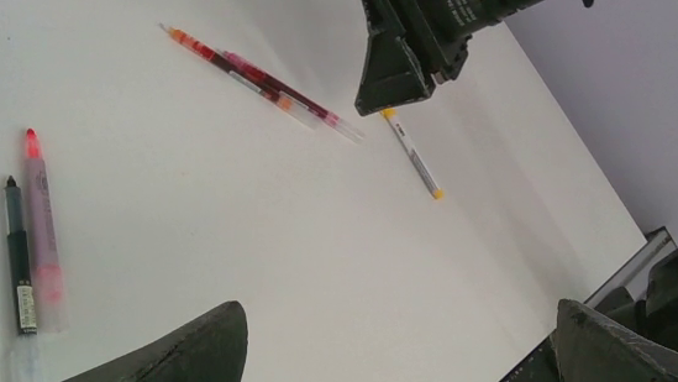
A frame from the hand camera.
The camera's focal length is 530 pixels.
If pixel rows were numbered from the bottom of the photo upward, which of the pink pen at pixel (47,277) or the black pen at pixel (15,203) would sit on a lower-numbered row?
[1] the black pen
[2] the pink pen
2
From the camera's view, does the black pen at pixel (15,203) add to the count of things on the gripper's right side?
[1] yes
[2] no
2
